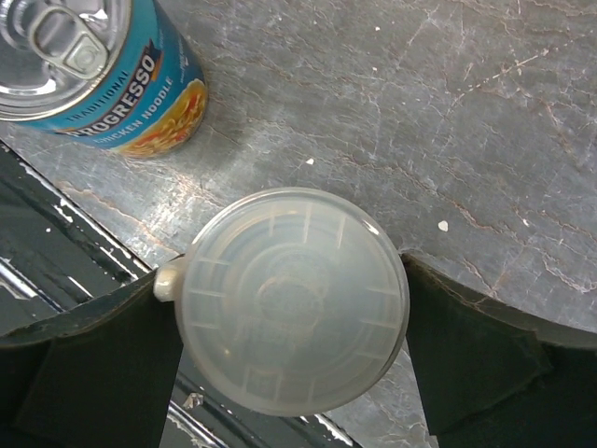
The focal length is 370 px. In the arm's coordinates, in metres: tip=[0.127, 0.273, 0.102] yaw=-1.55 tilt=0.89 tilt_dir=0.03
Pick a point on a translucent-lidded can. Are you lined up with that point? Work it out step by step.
Translucent-lidded can: at (289, 289)
Where the gripper would land, going straight down: (293, 266)
Error right in the image: about 0.000 m
Error up in the image: about -0.001 m
Image right, in the arm's axes = (cos(yaw), sin(yaw)) = (cos(-1.55), sin(-1.55)) = (0.021, -1.000)
Image up, in the arm's axes = (-sin(yaw), cos(yaw)) = (1.000, 0.021)
Move = error right * image right + error up * image up = 0.000 * (0.021, -1.000) + (-0.001) * (1.000, 0.021) = (-0.001, 0.000) m
Target = tip + move = (0.127, 0.273) + (-0.001, 0.000) = (0.126, 0.273) m
Length of the move = sqrt((-0.001)^2 + 0.000^2) = 0.001 m
Lined up (within 0.02 m)? 0.001 < 0.02, so yes
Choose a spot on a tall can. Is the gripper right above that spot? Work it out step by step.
Tall can: at (103, 74)
Where the gripper would land, going straight down: (293, 266)
Error right in the image: about -0.070 m
Error up in the image: about 0.072 m
Image right, in the arm's axes = (cos(yaw), sin(yaw)) = (cos(-1.55), sin(-1.55)) = (0.021, -1.000)
Image up, in the arm's axes = (-sin(yaw), cos(yaw)) = (1.000, 0.021)
Move = error right * image right + error up * image up = -0.070 * (0.021, -1.000) + 0.072 * (1.000, 0.021) = (0.071, 0.072) m
Target = tip + move = (0.127, 0.273) + (0.071, 0.072) = (0.198, 0.345) m
Length of the move = sqrt(0.071^2 + 0.072^2) = 0.101 m
Lined up (within 0.02 m)? 0.101 >= 0.02, so no
